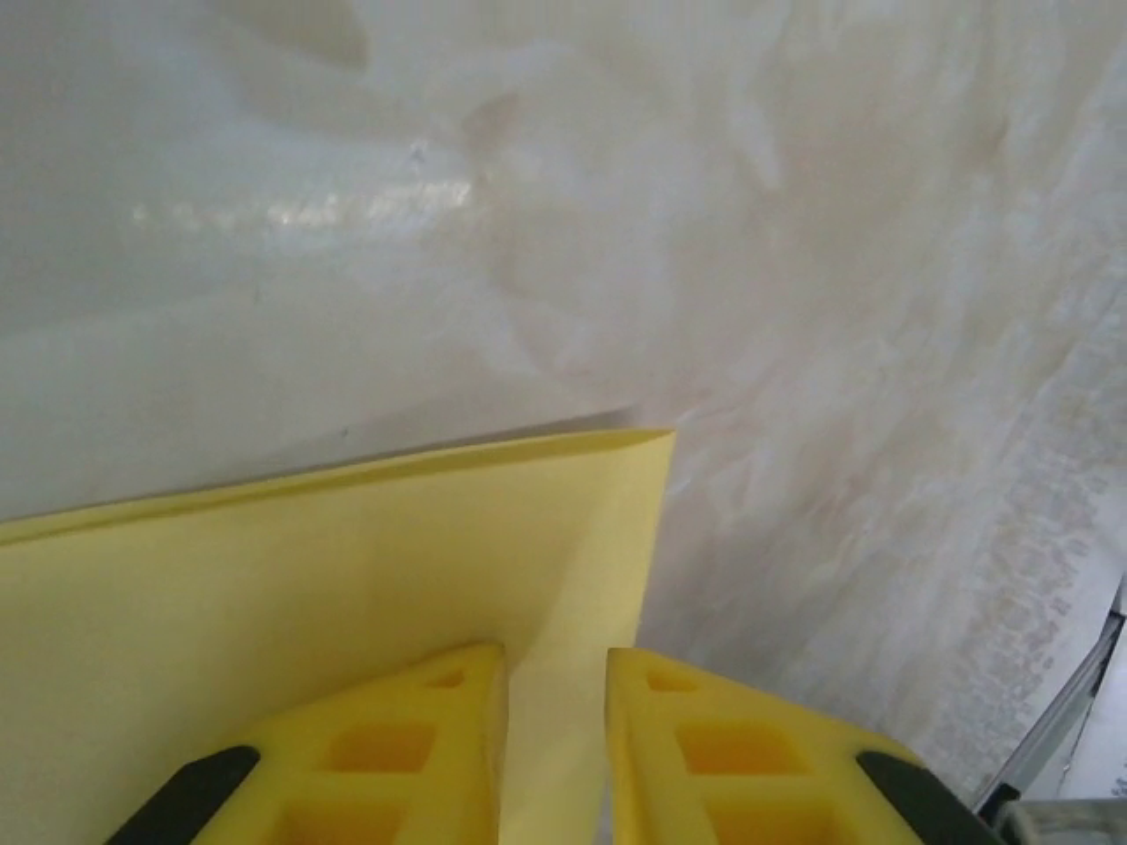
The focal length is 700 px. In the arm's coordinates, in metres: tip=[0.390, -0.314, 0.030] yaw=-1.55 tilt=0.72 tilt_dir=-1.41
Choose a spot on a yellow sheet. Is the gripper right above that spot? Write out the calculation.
Yellow sheet: at (317, 564)
Spot straight below the gripper: (518, 649)
Error right in the image: about -0.027 m
Error up in the image: about 0.024 m
Image right, in the arm's axes = (cos(yaw), sin(yaw)) = (cos(-1.55), sin(-1.55)) = (0.021, -1.000)
Image up, in the arm's axes = (-sin(yaw), cos(yaw)) = (1.000, 0.021)
Move = error right * image right + error up * image up = -0.027 * (0.021, -1.000) + 0.024 * (1.000, 0.021) = (0.023, 0.028) m
Goal = tip + move = (0.390, -0.314) + (0.023, 0.028) = (0.413, -0.286) m
Distance to move = sqrt(0.023^2 + 0.028^2) = 0.036 m
Lined up (within 0.02 m)? 0.036 >= 0.02, so no
